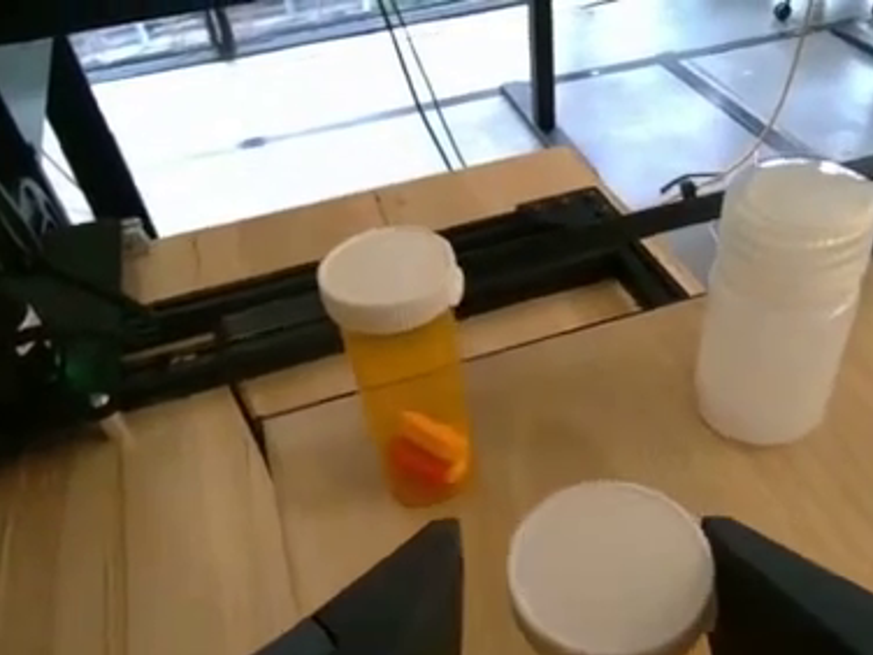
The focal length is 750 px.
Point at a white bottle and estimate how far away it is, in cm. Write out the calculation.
Location: (781, 296)
Endpoints: (754, 445), (811, 158)
Size in pixels = √((811 − 754)² + (445 − 158)²) = 293 px
True size ≈ 6.8 cm
Depth = focal length × true size / size in pixels = 750 × 6.8 / 293 = 17.4 cm
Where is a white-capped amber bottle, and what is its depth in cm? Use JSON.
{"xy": [611, 639], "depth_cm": 8.8}
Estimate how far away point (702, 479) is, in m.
0.18
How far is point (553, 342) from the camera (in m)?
0.22
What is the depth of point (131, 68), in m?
3.07
